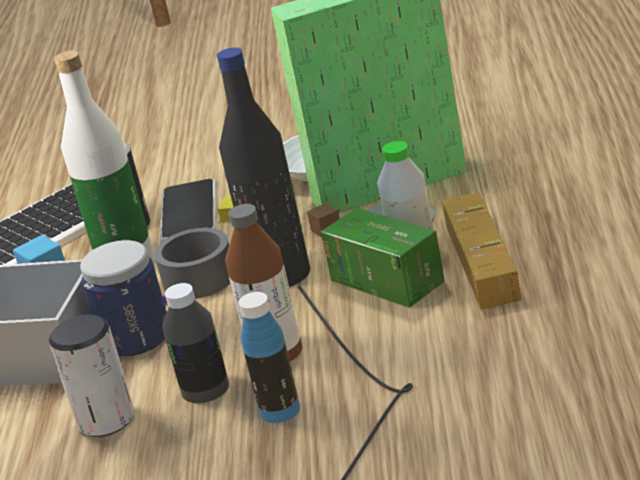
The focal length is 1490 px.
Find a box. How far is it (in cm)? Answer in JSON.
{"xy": [383, 256], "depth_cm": 172.9}
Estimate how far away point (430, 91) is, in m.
1.941
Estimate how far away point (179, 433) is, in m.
1.611
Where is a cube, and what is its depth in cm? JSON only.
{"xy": [322, 217], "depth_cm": 191.3}
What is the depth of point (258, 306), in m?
1.533
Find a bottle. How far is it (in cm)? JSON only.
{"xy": [193, 347], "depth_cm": 161.7}
